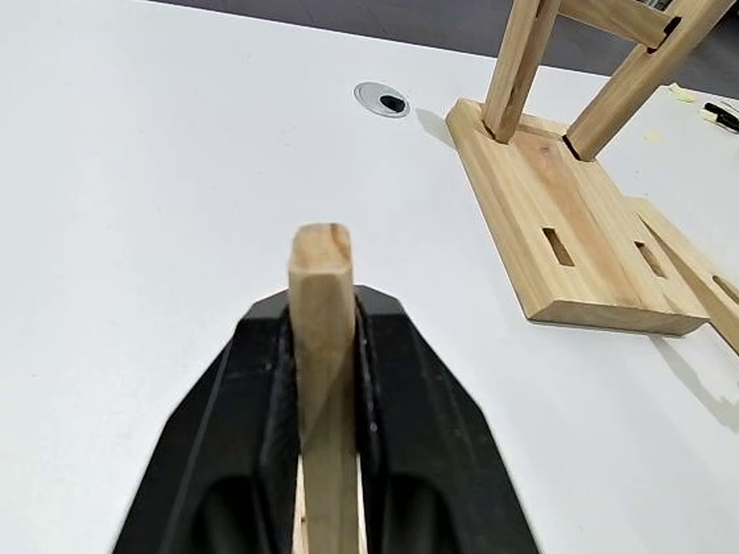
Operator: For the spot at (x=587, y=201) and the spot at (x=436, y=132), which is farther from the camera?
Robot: spot at (x=436, y=132)
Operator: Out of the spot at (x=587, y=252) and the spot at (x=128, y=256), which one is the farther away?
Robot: spot at (x=587, y=252)
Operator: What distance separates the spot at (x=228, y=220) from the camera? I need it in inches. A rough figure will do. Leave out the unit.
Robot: 10
